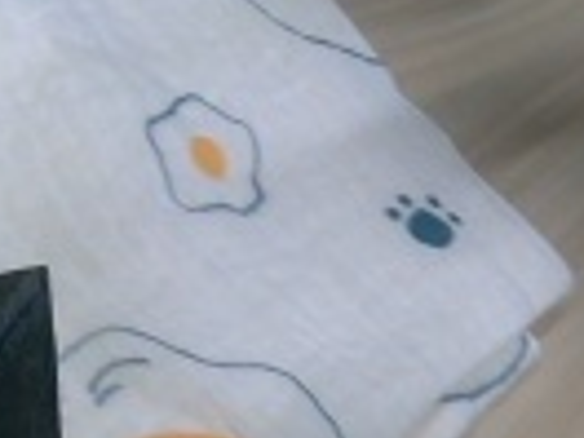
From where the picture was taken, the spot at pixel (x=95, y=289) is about 17 centimetres away.
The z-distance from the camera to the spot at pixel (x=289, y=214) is 20 centimetres.
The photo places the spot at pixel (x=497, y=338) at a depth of 20 centimetres.
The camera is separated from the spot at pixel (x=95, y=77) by 19 centimetres.
